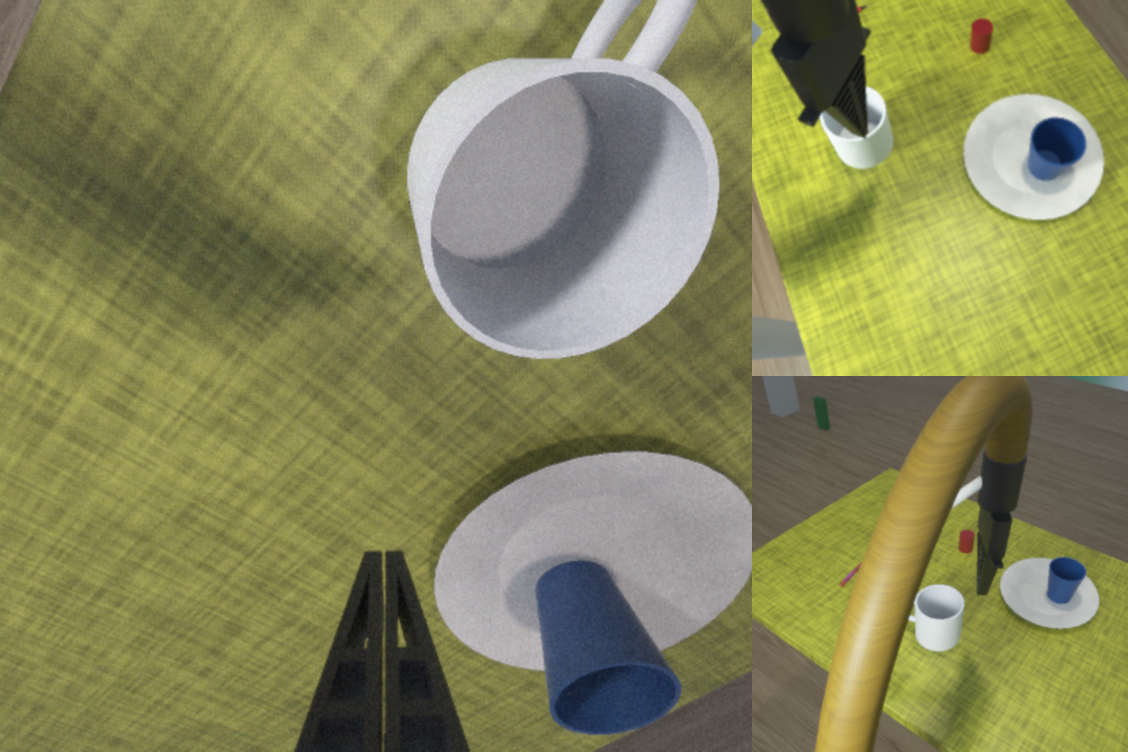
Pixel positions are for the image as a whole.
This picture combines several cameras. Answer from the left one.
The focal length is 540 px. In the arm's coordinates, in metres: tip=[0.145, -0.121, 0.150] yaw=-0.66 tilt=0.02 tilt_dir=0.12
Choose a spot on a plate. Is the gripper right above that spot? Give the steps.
Plate: at (610, 522)
Spot straight below the gripper: (381, 300)
Gap right in the image ≈ 0.141 m
Gap up in the image ≈ -0.152 m
Image right, in the arm's axes = (cos(yaw), sin(yaw)) = (cos(-0.66), sin(-0.66)) = (0.790, -0.613)
Image up, in the arm's axes = (-sin(yaw), cos(yaw)) = (0.613, 0.790)
Move = gap right * image right + gap up * image up = 0.141 * (0.790, -0.613) + (-0.152) * (0.613, 0.790) = (0.018, -0.207) m
New position = tip + move = (0.145, -0.121) + (0.018, -0.207) = (0.163, -0.328) m
Distance to move = sqrt(0.018^2 + (-0.207)^2) = 0.208 m
Lined up (within 0.02 m)? 0.208 >= 0.02, so no
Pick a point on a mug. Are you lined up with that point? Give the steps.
Mug: at (565, 192)
Spot straight below the gripper: (381, 300)
Gap right in the image ≈ 0.082 m
Gap up in the image ≈ 0.051 m
Image right, in the arm's axes = (cos(yaw), sin(yaw)) = (cos(-0.66), sin(-0.66)) = (0.790, -0.613)
Image up, in the arm's axes = (-sin(yaw), cos(yaw)) = (0.613, 0.790)
Move = gap right * image right + gap up * image up = 0.082 * (0.790, -0.613) + 0.051 * (0.613, 0.790) = (0.096, -0.010) m
New position = tip + move = (0.145, -0.121) + (0.096, -0.010) = (0.241, -0.131) m
Distance to move = sqrt(0.096^2 + (-0.010)^2) = 0.097 m
Lined up (within 0.02 m)? 0.097 >= 0.02, so no
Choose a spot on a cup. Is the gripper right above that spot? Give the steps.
Cup: at (594, 641)
Spot straight below the gripper: (381, 300)
Gap right in the image ≈ 0.114 m
Gap up in the image ≈ -0.179 m
Image right, in the arm's axes = (cos(yaw), sin(yaw)) = (cos(-0.66), sin(-0.66)) = (0.790, -0.613)
Image up, in the arm's axes = (-sin(yaw), cos(yaw)) = (0.613, 0.790)
Move = gap right * image right + gap up * image up = 0.114 * (0.790, -0.613) + (-0.179) * (0.613, 0.790) = (-0.020, -0.211) m
New position = tip + move = (0.145, -0.121) + (-0.020, -0.211) = (0.125, -0.332) m
Distance to move = sqrt((-0.020)^2 + (-0.211)^2) = 0.212 m
Lined up (within 0.02 m)? 0.212 >= 0.02, so no
